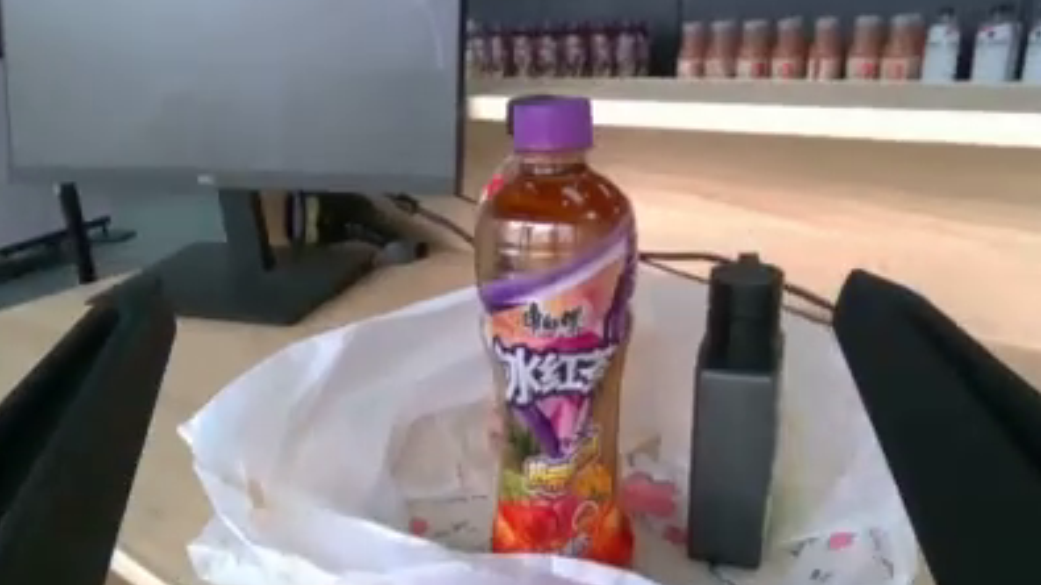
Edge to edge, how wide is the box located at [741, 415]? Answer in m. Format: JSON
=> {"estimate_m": 0.036}
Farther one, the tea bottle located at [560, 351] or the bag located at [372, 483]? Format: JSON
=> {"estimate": "bag"}
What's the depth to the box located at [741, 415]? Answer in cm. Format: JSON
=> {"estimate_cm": 38.4}
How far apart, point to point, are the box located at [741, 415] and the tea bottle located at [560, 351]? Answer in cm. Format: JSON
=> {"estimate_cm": 10.5}
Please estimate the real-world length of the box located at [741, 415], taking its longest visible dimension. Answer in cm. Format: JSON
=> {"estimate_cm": 14.8}
